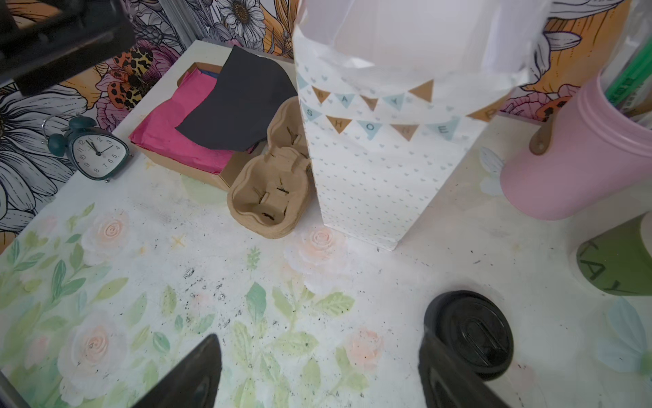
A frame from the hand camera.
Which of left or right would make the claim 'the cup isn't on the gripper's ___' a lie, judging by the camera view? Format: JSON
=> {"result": "right"}
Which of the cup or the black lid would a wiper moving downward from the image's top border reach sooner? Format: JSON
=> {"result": "the cup"}
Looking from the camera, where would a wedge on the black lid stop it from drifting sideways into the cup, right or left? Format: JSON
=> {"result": "right"}
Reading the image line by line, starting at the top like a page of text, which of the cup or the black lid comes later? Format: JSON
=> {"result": "the black lid"}
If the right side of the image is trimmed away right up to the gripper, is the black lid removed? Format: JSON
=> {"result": "yes"}
